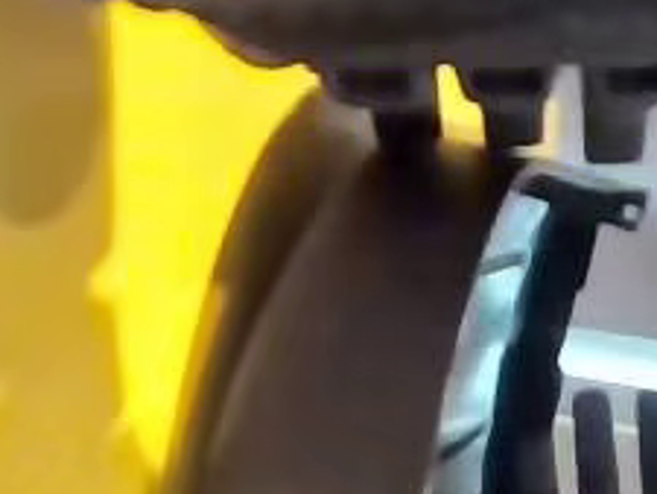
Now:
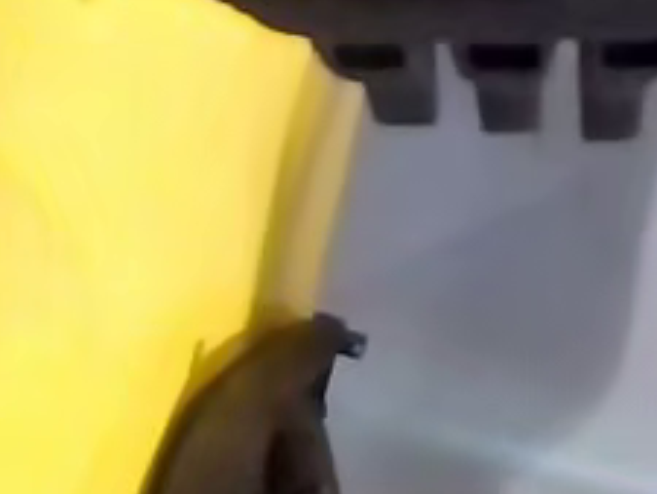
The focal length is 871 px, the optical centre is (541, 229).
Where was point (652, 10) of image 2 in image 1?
on the gripper
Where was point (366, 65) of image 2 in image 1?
on the gripper
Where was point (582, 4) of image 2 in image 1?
on the gripper
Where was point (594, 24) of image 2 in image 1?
on the gripper
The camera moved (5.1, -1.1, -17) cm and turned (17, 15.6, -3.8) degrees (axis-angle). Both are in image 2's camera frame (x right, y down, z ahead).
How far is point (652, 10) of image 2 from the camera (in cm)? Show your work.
Match in image 1: it moves with the camera, so can't triangulate
Depth ≈ 6.8 cm
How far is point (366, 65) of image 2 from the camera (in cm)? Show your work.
Match in image 1: it moves with the camera, so can't triangulate
Depth ≈ 10.1 cm
